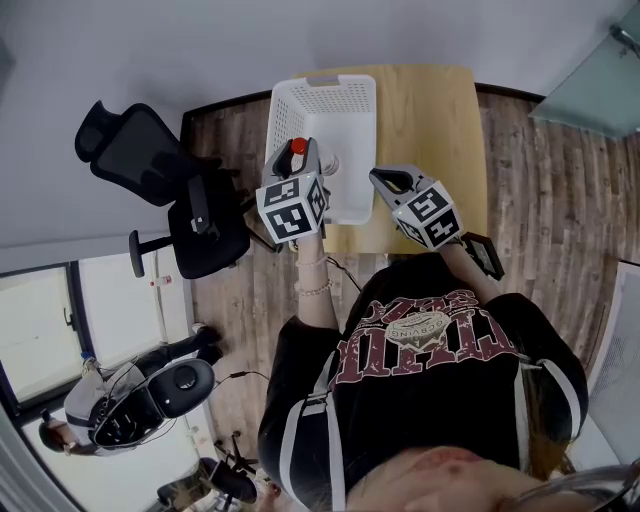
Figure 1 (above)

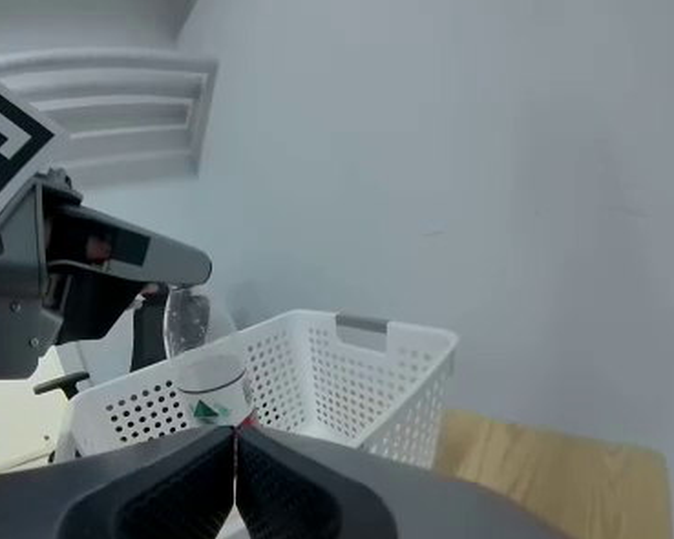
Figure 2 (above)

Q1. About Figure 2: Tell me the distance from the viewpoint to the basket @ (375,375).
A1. Roughly 35.3 cm

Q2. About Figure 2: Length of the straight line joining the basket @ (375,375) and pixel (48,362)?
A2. Roughly 178.3 cm

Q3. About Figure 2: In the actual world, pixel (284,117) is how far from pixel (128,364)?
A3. Roughly 144.2 cm

